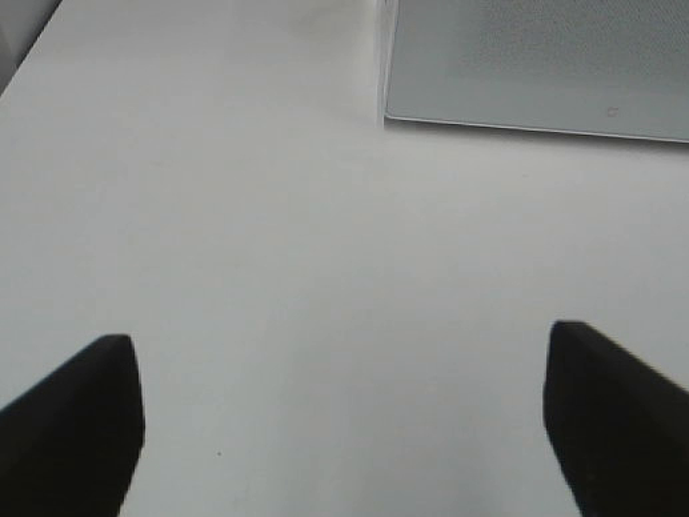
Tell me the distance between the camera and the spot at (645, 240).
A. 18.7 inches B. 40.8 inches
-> A
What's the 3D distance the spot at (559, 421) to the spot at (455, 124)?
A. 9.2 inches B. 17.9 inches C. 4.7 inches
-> B
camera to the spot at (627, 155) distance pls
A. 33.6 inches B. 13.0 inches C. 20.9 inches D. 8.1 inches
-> C
